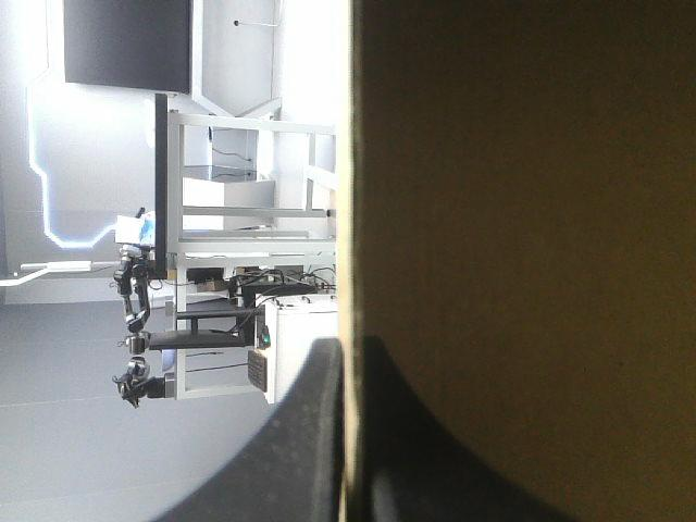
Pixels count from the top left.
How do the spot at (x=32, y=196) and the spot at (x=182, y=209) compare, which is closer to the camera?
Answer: the spot at (x=182, y=209)
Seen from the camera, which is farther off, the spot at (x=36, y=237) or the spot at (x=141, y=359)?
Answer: the spot at (x=36, y=237)
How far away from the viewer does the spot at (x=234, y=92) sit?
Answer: 449 cm
